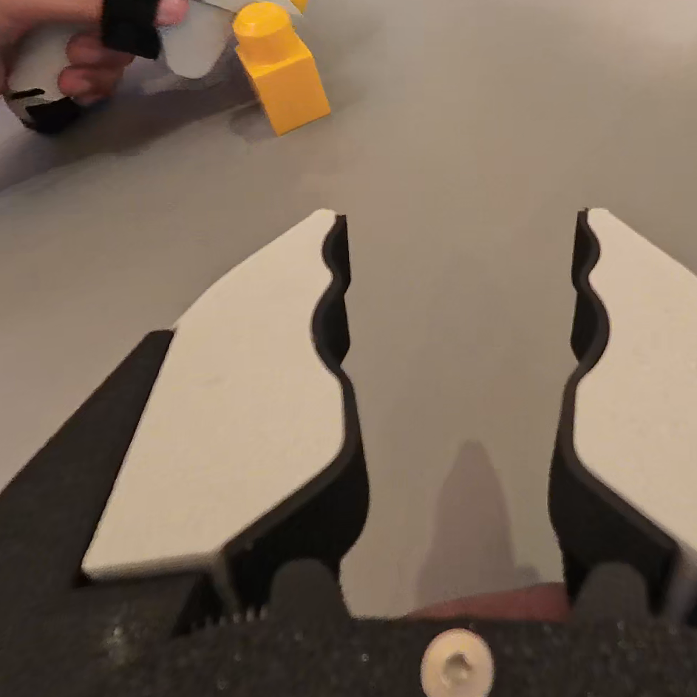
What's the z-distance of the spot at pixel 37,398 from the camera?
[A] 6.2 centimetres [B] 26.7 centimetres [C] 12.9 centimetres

B

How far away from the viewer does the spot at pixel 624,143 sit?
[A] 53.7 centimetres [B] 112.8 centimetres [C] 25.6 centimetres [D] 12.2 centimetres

C

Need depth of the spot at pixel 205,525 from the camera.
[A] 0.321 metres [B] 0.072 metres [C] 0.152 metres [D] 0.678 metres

B

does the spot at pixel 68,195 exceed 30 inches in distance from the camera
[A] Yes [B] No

B

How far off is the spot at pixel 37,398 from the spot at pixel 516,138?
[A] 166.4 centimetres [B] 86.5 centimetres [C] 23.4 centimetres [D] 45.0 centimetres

C

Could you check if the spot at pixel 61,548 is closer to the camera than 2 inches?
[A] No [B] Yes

A

